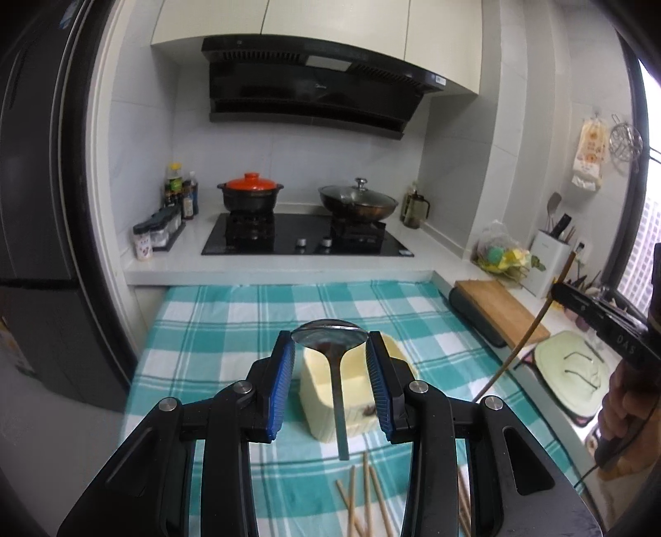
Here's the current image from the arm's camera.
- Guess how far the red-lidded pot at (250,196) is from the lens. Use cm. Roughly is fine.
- 80 cm
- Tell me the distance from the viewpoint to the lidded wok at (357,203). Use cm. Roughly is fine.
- 84 cm
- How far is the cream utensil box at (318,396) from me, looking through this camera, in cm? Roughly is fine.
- 31 cm
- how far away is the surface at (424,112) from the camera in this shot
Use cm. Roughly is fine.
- 108 cm
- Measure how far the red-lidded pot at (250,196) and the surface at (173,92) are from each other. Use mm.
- 653 mm
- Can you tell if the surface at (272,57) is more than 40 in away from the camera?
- no
